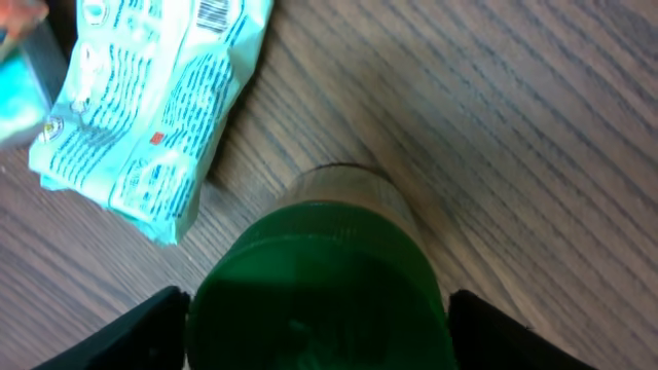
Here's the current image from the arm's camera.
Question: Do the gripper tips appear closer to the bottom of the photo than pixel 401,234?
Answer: Yes.

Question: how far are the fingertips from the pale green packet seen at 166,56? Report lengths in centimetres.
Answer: It measures 11.3 centimeters.

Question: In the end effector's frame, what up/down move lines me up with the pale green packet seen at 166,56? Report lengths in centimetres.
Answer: The gripper should go 6.2 centimeters up.

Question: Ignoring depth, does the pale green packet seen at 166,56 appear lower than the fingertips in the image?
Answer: No.

